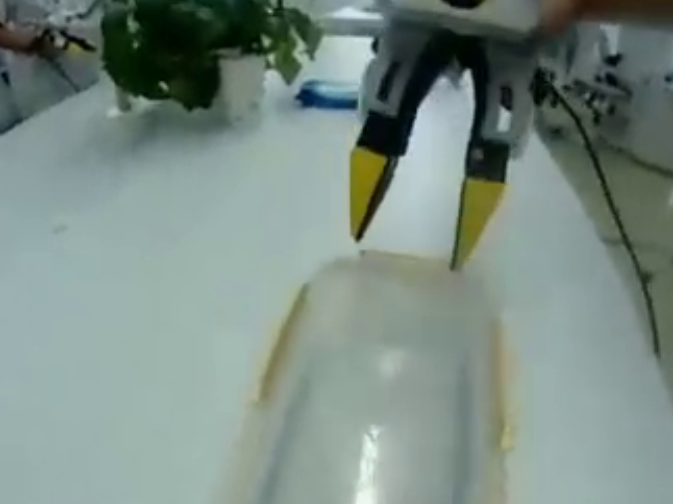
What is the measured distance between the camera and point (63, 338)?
0.296 m

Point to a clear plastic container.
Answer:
[380,411]

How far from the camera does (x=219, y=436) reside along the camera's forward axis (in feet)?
0.772

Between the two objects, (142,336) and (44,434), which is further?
(142,336)

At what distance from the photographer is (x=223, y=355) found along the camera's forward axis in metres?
0.289

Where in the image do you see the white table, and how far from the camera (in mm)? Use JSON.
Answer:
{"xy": [5, 421], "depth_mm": 227}

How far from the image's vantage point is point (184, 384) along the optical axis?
26.6 centimetres

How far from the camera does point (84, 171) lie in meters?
0.566

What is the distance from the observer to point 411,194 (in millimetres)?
491

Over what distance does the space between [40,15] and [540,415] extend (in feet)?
4.875

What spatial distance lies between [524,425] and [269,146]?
494 millimetres

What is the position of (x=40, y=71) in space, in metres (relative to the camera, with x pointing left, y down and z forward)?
(0.894, -0.596, 1.059)

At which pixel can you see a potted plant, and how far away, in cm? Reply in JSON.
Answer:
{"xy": [205, 26], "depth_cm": 55.7}

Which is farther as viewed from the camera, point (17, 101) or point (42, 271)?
point (17, 101)

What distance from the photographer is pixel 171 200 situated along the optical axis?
1.563 ft

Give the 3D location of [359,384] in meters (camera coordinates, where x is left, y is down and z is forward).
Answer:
(-0.015, 0.084, 0.272)

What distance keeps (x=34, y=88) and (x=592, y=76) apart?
4095 mm

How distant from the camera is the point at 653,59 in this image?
2729 millimetres

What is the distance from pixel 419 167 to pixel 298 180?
159 millimetres

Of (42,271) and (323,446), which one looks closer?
(323,446)
